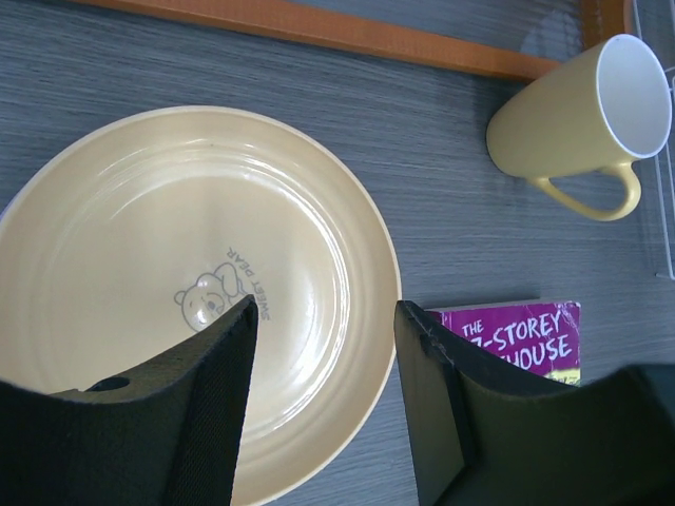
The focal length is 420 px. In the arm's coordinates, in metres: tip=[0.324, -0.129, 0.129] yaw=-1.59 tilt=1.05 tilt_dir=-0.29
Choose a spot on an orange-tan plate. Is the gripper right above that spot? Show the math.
Orange-tan plate: at (179, 211)
Where the gripper would land: (252, 304)
Gap right in the picture ≈ -0.046 m
Gap up in the picture ≈ 0.048 m
Picture right, in the arm's axes = (cos(yaw), sin(yaw)) = (cos(-1.59), sin(-1.59)) = (-0.019, -1.000)
Picture up, in the arm's axes = (-sin(yaw), cos(yaw)) = (1.000, -0.019)
Move = gap right × picture right + gap up × picture up = -0.046 × (-0.019, -1.000) + 0.048 × (1.000, -0.019) = (0.049, 0.045) m
New position = tip + move = (0.324, -0.129) + (0.049, 0.045) = (0.373, -0.084) m
Distance to move = √(0.049² + 0.045²) = 0.067 m
Lined up (within 0.02 m)? 0.067 ≥ 0.02, so no
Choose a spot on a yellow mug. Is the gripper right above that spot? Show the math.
Yellow mug: at (598, 113)
Where the gripper would land: (252, 304)
Gap right in the picture ≈ 0.182 m
Gap up in the picture ≈ 0.114 m
Picture right, in the arm's axes = (cos(yaw), sin(yaw)) = (cos(-1.59), sin(-1.59)) = (-0.019, -1.000)
Picture up, in the arm's axes = (-sin(yaw), cos(yaw)) = (1.000, -0.019)
Move = gap right × picture right + gap up × picture up = 0.182 × (-0.019, -1.000) + 0.114 × (1.000, -0.019) = (0.111, -0.184) m
New position = tip + move = (0.324, -0.129) + (0.111, -0.184) = (0.435, -0.313) m
Distance to move = √(0.111² + (-0.184)²) = 0.215 m
Lined up (within 0.02 m)? 0.215 ≥ 0.02, so no
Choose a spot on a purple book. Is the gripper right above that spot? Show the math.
Purple book: at (533, 334)
Where the gripper would land: (252, 304)
Gap right in the picture ≈ 0.212 m
Gap up in the picture ≈ -0.025 m
Picture right, in the arm's axes = (cos(yaw), sin(yaw)) = (cos(-1.59), sin(-1.59)) = (-0.019, -1.000)
Picture up, in the arm's axes = (-sin(yaw), cos(yaw)) = (1.000, -0.019)
Move = gap right × picture right + gap up × picture up = 0.212 × (-0.019, -1.000) + (-0.025) × (1.000, -0.019) = (-0.029, -0.212) m
New position = tip + move = (0.324, -0.129) + (-0.029, -0.212) = (0.295, -0.341) m
Distance to move = √((-0.029)² + (-0.212)²) = 0.214 m
Lined up (within 0.02 m)? 0.214 ≥ 0.02, so no
